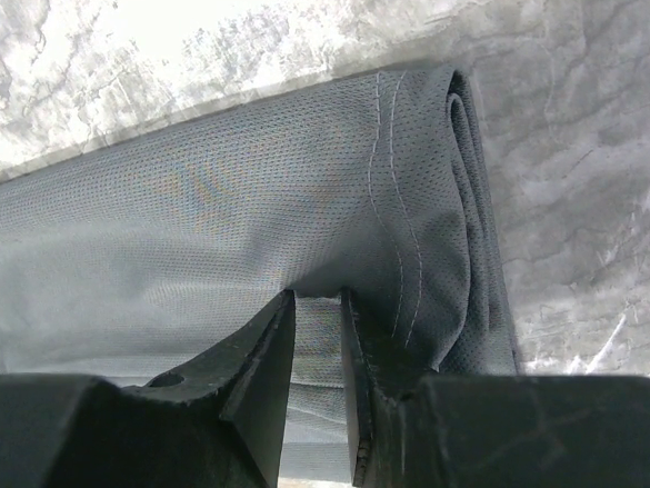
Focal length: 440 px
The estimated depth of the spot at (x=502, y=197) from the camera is 111mm.
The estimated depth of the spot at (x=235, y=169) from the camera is 126mm.
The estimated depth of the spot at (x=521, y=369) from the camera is 148mm.
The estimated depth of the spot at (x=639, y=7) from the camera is 80mm.
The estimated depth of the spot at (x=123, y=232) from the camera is 157mm.
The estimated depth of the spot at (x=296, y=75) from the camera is 107mm.
